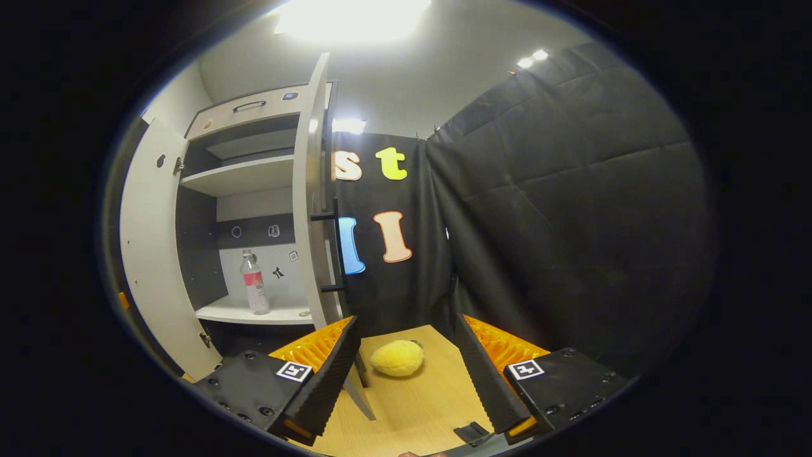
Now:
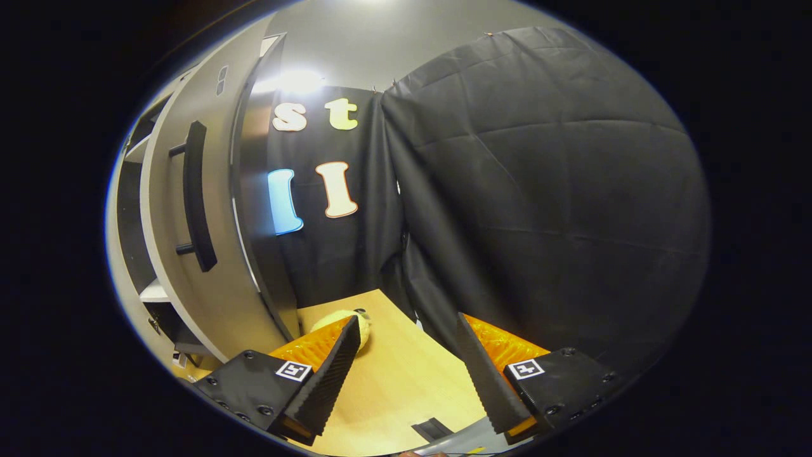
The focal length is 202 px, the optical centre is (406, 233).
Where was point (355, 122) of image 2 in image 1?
[405, 172]
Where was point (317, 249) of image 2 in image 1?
[376, 288]
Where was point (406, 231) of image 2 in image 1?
[455, 274]
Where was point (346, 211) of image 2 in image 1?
[402, 257]
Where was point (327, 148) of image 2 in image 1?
[382, 197]
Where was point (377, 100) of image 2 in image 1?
[421, 148]
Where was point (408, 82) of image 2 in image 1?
[448, 130]
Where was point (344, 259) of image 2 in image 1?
[399, 298]
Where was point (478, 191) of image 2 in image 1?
[519, 236]
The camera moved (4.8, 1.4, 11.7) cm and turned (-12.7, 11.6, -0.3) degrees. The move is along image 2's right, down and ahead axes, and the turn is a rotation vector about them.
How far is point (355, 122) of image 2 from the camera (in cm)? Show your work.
Same point in image 1: (405, 172)
Lens distortion: too large to triangulate
Depth by eye ~ 100.2 cm
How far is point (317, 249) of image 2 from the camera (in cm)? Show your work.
Same point in image 1: (376, 288)
Lens distortion: too large to triangulate
Depth by eye ~ 85.1 cm
